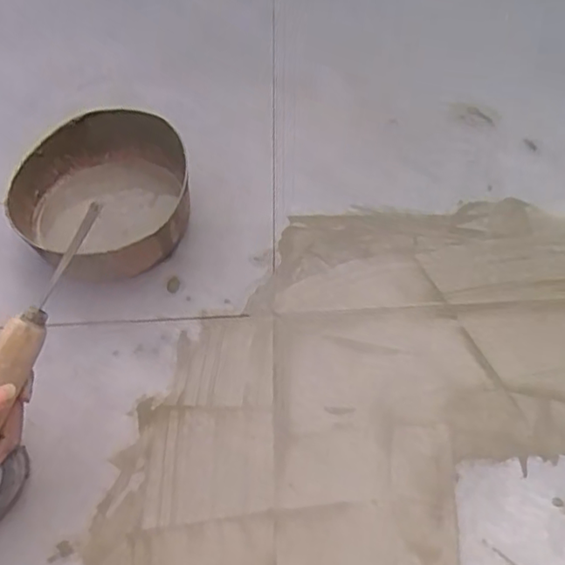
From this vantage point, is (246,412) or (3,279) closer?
(246,412)

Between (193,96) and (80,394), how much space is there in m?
0.41

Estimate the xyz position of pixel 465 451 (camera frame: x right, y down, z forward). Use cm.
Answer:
(15.0, 13.8, 49.8)

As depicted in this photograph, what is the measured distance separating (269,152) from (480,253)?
255 millimetres

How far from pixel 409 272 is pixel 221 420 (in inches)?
9.14

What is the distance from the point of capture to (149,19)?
84.6 centimetres

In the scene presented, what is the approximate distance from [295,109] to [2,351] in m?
0.42

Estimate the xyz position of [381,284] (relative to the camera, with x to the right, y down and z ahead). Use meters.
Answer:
(0.096, 0.002, 0.599)

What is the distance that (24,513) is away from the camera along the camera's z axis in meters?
0.49

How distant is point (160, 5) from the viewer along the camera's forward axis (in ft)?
2.77

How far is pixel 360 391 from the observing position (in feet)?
1.74

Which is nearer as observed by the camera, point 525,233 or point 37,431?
point 37,431

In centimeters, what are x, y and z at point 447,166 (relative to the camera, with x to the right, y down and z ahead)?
(18.0, -12.6, 68.2)

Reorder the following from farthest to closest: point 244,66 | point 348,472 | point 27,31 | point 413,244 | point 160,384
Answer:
point 27,31, point 244,66, point 413,244, point 160,384, point 348,472

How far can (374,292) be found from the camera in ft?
1.95

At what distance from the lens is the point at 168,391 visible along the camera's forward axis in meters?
0.55

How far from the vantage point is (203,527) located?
18.87 inches

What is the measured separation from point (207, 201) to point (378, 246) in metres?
0.20

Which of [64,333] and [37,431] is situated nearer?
[37,431]

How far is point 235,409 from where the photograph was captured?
53.2 centimetres

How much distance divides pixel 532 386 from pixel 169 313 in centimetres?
33.6

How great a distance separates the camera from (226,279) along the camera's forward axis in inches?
24.14

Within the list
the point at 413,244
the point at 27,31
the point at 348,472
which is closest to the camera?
the point at 348,472
